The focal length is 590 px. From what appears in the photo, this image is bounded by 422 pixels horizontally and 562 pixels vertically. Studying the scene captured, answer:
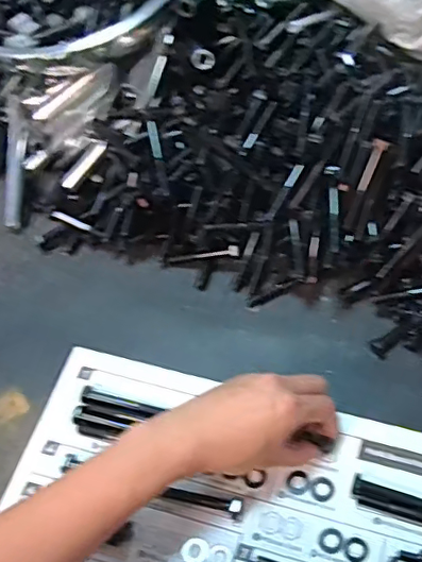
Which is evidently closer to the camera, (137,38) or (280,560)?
(280,560)

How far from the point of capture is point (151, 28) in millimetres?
603

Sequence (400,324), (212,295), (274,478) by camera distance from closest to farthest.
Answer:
1. (274,478)
2. (400,324)
3. (212,295)

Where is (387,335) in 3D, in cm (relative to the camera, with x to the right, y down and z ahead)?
(16.0, 4.9, 52.0)

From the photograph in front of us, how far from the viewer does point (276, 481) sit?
46.4 cm

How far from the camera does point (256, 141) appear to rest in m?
0.545

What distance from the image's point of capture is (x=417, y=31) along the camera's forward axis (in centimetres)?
56.6

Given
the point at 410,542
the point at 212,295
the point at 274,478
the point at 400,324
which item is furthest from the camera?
the point at 212,295

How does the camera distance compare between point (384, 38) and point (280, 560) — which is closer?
point (280, 560)

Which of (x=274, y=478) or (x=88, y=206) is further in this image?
(x=88, y=206)

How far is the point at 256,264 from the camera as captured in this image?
564mm

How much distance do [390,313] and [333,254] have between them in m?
0.087

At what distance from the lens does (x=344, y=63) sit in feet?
1.741

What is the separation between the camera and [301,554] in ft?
1.417

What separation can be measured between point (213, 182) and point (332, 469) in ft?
0.930

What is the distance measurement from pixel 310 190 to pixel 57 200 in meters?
0.257

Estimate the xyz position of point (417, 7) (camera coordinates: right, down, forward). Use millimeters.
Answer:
(185, -241, 543)

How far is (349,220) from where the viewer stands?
50.2 cm

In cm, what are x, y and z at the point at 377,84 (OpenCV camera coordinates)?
(14.5, -16.8, 52.1)

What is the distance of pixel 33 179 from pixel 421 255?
0.395 m

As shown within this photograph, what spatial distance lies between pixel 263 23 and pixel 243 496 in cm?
42.9

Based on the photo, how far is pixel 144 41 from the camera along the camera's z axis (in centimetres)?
60.6

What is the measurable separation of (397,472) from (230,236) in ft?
0.863
